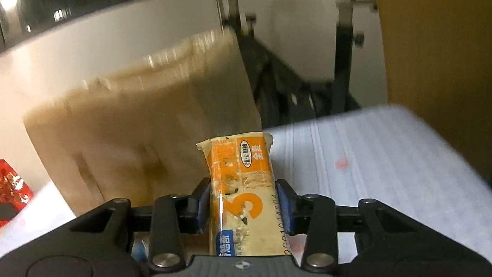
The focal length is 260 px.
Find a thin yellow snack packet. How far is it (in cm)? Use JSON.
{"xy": [245, 218], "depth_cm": 10.8}
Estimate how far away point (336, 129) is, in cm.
48.4
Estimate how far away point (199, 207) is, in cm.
9.8
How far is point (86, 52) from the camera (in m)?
1.096
